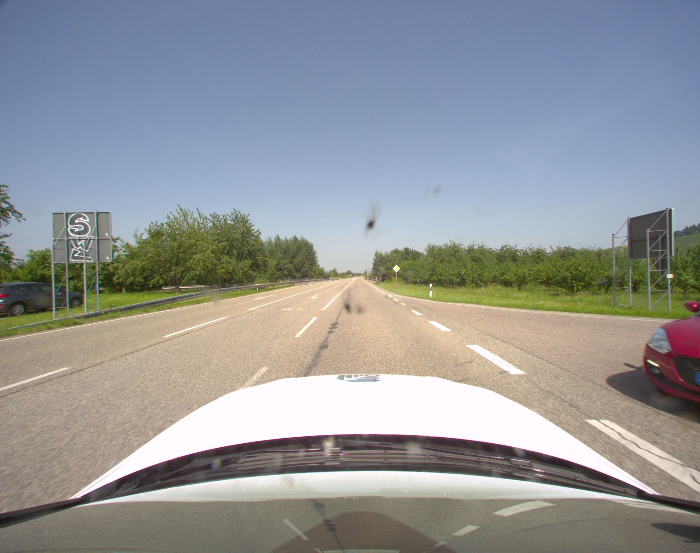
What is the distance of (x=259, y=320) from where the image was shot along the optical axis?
919 cm

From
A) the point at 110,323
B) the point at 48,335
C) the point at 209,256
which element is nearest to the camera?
the point at 48,335

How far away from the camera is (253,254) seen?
109ft

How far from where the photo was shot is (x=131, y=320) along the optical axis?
9377 millimetres

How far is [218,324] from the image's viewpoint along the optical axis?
8.38 meters

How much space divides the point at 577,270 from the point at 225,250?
35103 millimetres

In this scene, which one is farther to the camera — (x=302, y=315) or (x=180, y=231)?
(x=180, y=231)

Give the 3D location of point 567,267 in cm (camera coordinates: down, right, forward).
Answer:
(-60, 1641, 2023)

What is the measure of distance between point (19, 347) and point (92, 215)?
7665mm

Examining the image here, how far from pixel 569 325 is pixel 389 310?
6.05 meters

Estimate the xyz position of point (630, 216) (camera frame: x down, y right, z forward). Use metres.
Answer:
(-2.56, 12.20, 11.59)

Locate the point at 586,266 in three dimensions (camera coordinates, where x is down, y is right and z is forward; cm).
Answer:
(-63, 1760, 1986)

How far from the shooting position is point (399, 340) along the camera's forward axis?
6.15m

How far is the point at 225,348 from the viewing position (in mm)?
5635

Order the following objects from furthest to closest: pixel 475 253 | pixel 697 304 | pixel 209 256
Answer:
pixel 475 253 > pixel 209 256 > pixel 697 304

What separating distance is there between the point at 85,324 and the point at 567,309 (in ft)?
59.3

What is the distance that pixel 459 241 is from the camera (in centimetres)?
6070

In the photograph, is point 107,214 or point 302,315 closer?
point 302,315

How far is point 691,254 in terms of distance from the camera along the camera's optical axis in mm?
17684

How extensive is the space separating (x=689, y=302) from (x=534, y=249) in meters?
84.2

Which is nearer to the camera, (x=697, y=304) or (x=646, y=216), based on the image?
(x=697, y=304)

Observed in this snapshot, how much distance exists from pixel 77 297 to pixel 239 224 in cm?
2037

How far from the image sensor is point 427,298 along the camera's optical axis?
17.2 m
